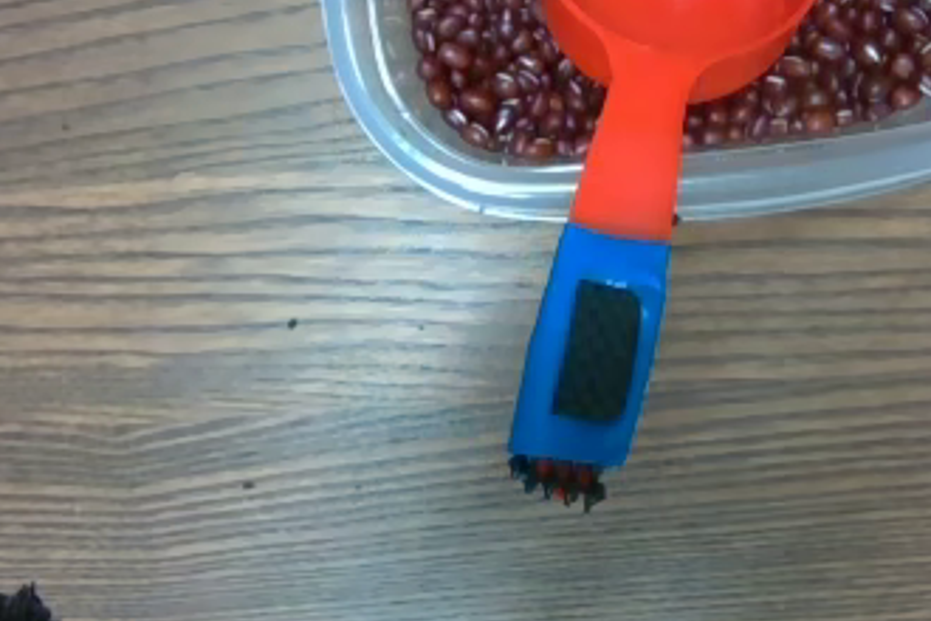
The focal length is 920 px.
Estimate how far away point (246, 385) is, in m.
0.27
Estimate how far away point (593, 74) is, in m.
0.20
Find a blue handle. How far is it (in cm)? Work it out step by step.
Location: (610, 261)
Opposite edges: (569, 458), (615, 237)
Apparent size = √((615 - 569)² + (458 - 237)²) = 226 px
Actual size ≈ 4.3 cm
Depth = focal length · actual size / apparent size = 920 · 4.3 / 226 = 17.5 cm
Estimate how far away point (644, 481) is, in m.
0.27
